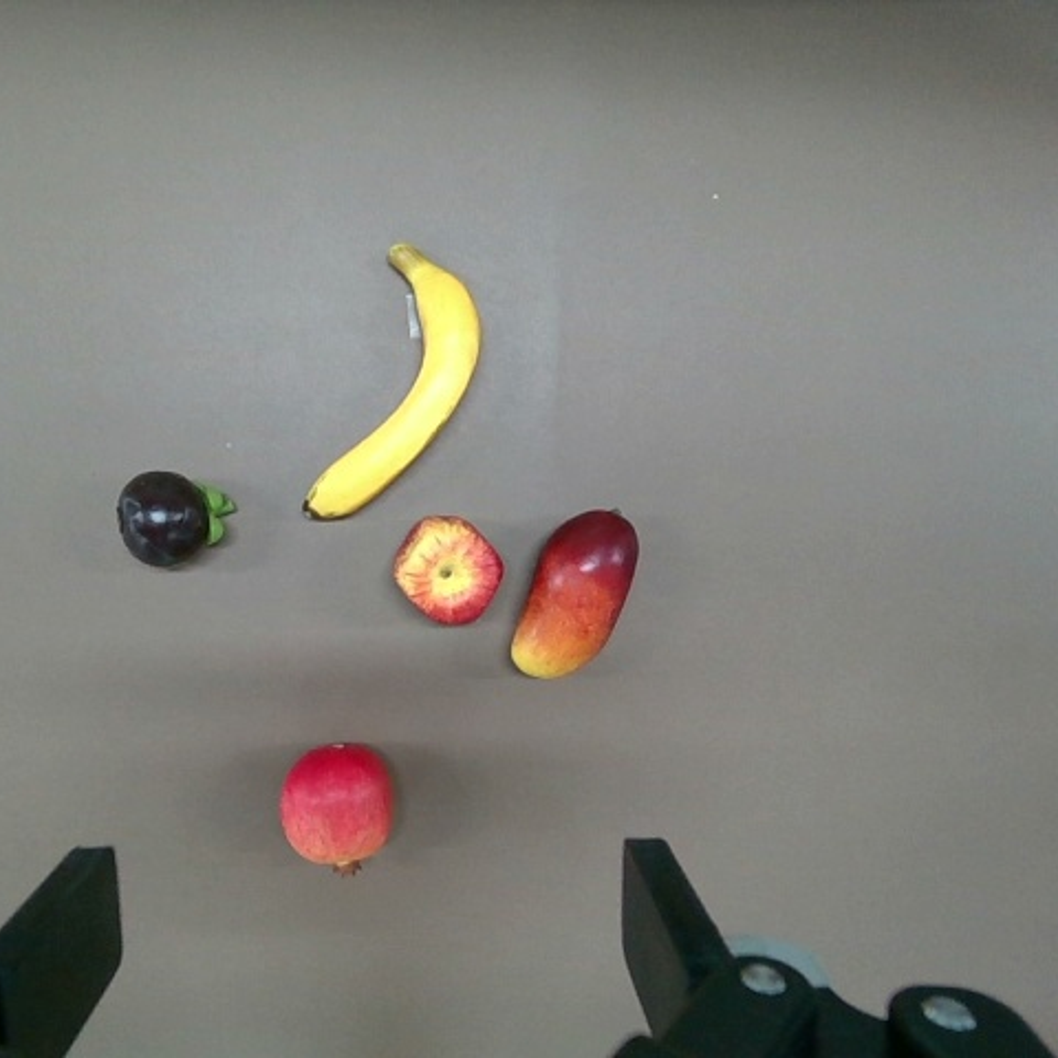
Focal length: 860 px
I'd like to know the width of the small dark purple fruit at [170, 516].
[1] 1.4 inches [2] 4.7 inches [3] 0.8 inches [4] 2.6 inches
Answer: [4] 2.6 inches
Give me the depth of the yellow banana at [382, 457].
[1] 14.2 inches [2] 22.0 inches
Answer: [2] 22.0 inches
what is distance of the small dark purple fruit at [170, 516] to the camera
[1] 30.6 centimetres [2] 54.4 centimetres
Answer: [2] 54.4 centimetres
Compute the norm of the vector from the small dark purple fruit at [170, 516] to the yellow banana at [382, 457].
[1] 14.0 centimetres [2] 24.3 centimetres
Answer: [1] 14.0 centimetres
